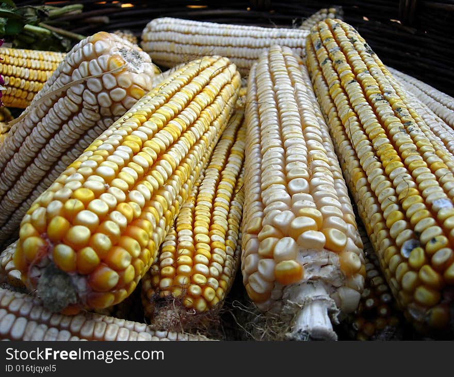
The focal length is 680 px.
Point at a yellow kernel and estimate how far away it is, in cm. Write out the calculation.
Location: (103, 279)
Opposite edges: (88, 282), (117, 275)
Apparent size = √((117 - 88)² + (282 - 275)²) = 30 px
True size ≈ 1.2 cm
Distance = focal length × true size / apparent size = 680 × 1.2 / 30 = 27.2 cm
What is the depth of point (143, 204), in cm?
29.1
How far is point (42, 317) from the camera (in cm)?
27.6
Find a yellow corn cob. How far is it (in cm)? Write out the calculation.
Location: (295, 205)
Opposite edges: (272, 48), (315, 337)
Apparent size = √((315 - 272)² + (337 - 48)²) = 292 px
True size ≈ 12.9 cm
Distance = focal length × true size / apparent size = 680 × 12.9 / 292 = 30.0 cm
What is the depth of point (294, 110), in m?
0.369
